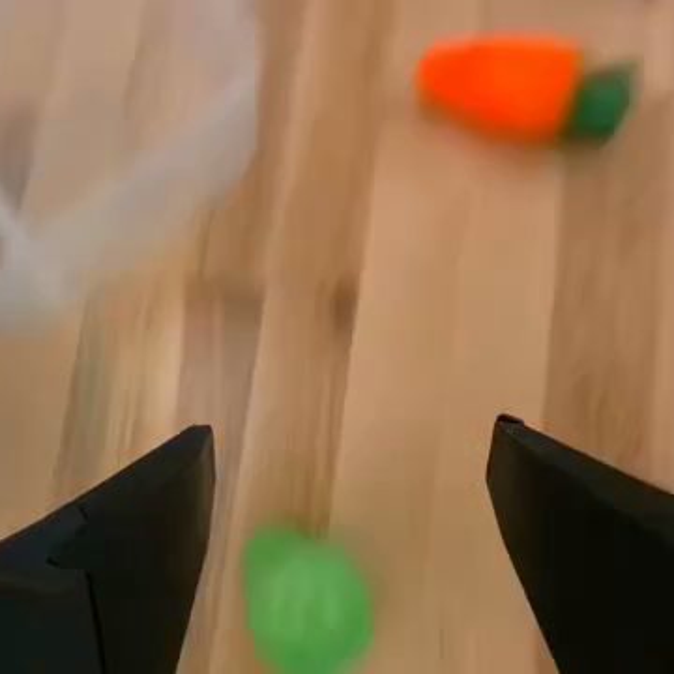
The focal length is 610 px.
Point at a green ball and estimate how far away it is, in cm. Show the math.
Position in the image: (304, 598)
Edges: (246, 599), (371, 599)
Span in pixels = 371 − 246 = 125 px
Physical span ≈ 5.0 cm
Depth = focal length × physical span / span in pixels = 610 × 5.0 / 125 = 24.4 cm
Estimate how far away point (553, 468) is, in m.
0.083
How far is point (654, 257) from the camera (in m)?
0.271
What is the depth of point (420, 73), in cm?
27.8
